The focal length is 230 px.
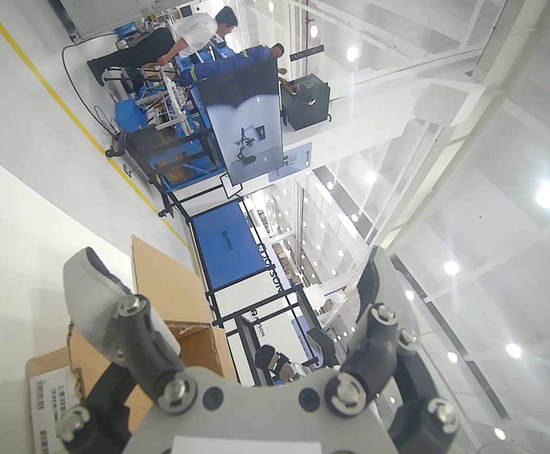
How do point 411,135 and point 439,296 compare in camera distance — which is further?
point 439,296

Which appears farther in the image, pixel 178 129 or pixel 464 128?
pixel 464 128

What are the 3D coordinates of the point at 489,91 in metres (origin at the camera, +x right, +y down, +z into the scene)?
(4.035, -2.551, 4.186)

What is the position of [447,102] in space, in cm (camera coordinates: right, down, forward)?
(313.5, -225.5, 415.4)

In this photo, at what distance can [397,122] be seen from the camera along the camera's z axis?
454.7 cm

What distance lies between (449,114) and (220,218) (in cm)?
463.7

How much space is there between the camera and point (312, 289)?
7.728m

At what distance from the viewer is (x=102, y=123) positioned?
2.193m

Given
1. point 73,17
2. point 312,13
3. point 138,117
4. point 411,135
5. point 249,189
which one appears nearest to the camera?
point 73,17

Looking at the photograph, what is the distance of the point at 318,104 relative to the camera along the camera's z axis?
3.671 m

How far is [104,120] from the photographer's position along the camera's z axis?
2293mm

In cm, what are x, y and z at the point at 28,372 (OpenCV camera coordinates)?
(-30.4, 17.8, 22.6)

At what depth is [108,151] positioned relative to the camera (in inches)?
79.10

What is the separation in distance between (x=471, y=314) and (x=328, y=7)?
1108.7 cm

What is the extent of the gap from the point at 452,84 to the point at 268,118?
3712 millimetres

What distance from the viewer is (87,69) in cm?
230.6

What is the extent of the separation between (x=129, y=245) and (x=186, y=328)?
70.13 inches

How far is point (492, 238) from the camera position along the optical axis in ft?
20.402

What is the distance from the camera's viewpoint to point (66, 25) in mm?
2076

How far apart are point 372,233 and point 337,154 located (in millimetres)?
4300

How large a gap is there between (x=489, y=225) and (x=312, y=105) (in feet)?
20.169

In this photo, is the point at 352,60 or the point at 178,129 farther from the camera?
the point at 352,60

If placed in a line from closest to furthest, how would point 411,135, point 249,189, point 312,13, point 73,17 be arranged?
point 73,17 → point 249,189 → point 411,135 → point 312,13
